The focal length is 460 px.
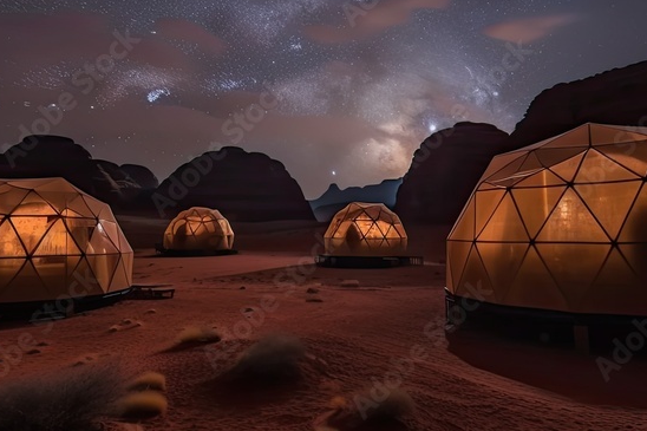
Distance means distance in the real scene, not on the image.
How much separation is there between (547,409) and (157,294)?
50.5 feet

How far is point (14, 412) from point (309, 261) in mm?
31942

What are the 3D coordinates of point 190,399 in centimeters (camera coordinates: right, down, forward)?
(-216, 292, 808)

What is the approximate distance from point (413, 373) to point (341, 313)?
695 cm

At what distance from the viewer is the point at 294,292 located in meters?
20.9

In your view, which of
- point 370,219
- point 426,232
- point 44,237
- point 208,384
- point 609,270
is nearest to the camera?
point 208,384

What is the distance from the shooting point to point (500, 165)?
15.2 metres

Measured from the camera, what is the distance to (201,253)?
1710 inches

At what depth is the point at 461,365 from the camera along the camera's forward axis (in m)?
10.4

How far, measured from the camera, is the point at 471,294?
13585 millimetres

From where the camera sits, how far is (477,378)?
9.38 m

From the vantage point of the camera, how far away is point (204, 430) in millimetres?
7017

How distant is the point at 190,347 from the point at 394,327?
19.7 ft

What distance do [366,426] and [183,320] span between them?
9288 millimetres

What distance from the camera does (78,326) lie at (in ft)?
47.9

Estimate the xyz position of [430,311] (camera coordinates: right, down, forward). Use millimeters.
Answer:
(3802, 3227, 16853)

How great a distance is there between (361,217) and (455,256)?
19034 mm

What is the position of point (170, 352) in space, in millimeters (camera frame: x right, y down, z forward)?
(-3293, 2853, 10546)

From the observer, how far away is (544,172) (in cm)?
1282

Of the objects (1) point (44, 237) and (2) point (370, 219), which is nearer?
(1) point (44, 237)

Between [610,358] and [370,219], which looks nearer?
[610,358]

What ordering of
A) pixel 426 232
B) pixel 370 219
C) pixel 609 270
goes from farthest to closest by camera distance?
pixel 426 232
pixel 370 219
pixel 609 270

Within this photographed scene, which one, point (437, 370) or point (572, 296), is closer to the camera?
point (437, 370)
